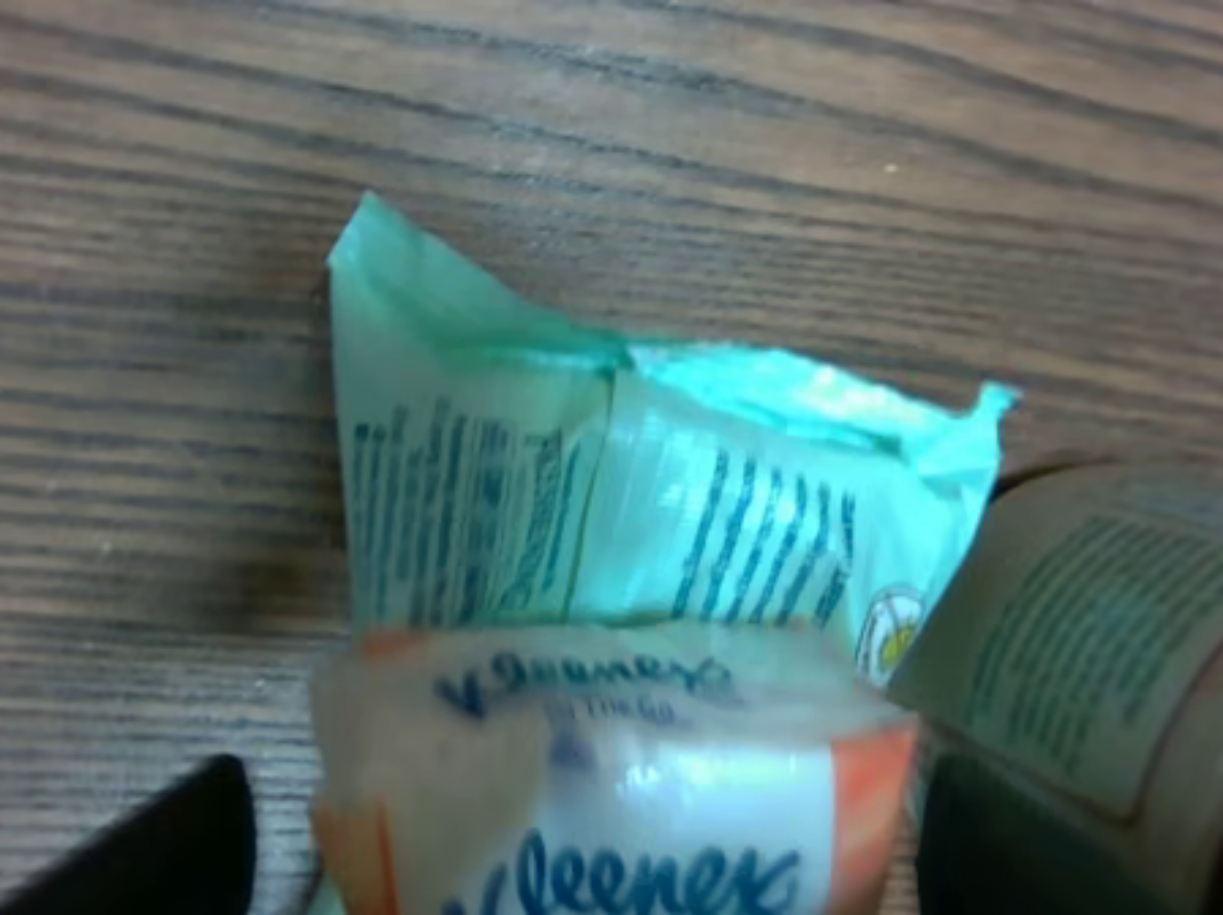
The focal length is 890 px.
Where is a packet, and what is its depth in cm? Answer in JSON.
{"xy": [608, 477], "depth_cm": 8.9}
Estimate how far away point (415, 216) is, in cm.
11.1
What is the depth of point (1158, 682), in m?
0.092
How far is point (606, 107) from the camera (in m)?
0.112
